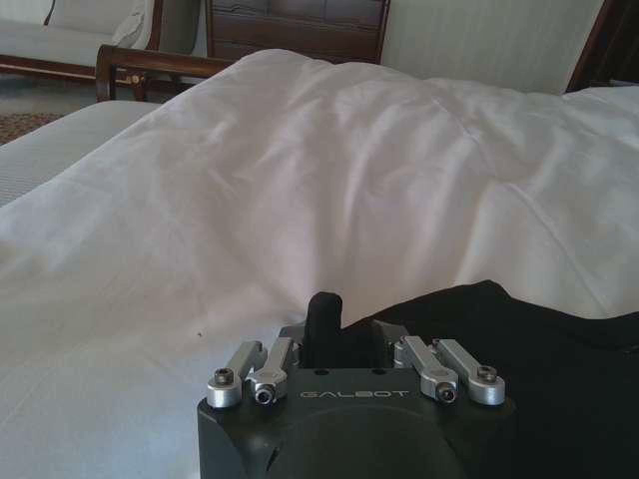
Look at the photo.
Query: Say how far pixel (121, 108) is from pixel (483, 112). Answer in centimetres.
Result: ~101.1 centimetres
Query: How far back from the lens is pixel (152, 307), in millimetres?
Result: ~229 millimetres
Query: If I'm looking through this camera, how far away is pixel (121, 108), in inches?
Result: ~46.1 inches
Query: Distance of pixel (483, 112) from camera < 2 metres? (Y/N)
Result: Y
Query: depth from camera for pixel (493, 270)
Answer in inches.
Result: ~12.7 inches
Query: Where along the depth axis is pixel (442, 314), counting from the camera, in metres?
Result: ~0.257 metres
